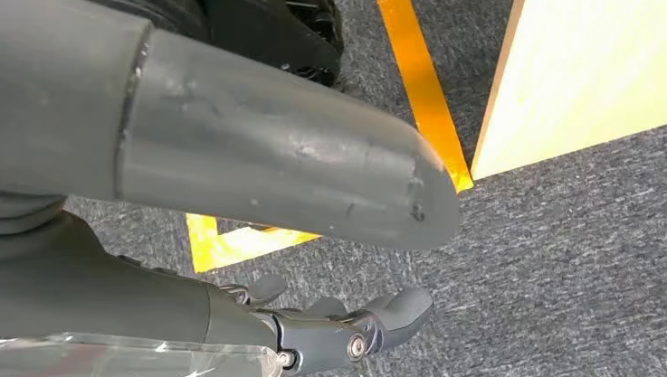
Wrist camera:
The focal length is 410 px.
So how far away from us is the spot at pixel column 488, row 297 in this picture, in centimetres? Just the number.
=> 68.4
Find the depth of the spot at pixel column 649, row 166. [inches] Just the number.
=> 26.9
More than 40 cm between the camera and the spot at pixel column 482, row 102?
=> yes
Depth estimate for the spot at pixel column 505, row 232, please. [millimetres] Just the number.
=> 705
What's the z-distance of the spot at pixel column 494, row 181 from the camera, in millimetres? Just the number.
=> 734
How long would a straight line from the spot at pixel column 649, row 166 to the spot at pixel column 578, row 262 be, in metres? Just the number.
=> 0.205
